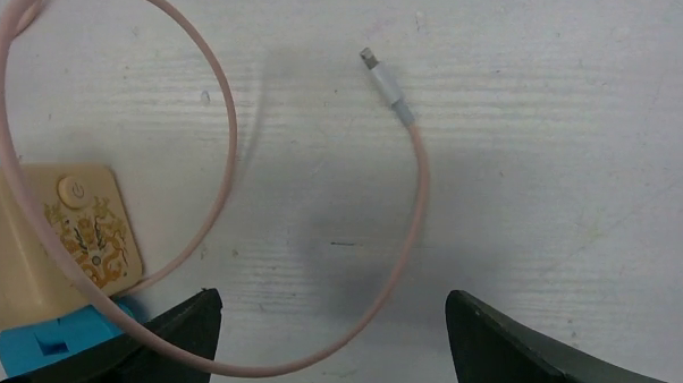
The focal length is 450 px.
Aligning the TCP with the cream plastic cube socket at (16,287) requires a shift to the left.
